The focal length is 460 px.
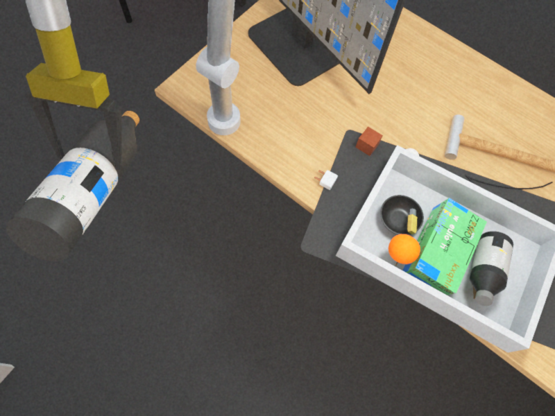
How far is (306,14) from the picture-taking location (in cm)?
103.9

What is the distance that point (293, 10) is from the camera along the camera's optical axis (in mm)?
1075

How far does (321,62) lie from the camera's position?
113.5 cm

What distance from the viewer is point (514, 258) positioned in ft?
3.148

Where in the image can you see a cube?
(368, 141)

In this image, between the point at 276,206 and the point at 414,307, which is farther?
the point at 276,206

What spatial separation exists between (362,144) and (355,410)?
938 mm

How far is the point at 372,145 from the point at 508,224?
0.334 m

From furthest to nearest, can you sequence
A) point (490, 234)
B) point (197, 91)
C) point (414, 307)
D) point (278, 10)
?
point (414, 307)
point (278, 10)
point (197, 91)
point (490, 234)

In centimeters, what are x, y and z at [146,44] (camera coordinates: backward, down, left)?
(-205.6, -74.1, 59.1)

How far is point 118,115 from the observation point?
2.103ft

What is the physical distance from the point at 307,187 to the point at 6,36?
1.797 meters

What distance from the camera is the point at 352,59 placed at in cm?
98.8

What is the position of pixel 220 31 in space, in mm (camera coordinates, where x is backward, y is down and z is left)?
(-796, -309, 99)

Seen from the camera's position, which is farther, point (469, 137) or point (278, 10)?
point (278, 10)

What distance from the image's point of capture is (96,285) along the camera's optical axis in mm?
1624

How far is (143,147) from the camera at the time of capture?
6.066ft

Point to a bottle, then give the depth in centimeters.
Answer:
[491,265], 85.8 centimeters

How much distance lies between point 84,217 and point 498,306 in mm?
792
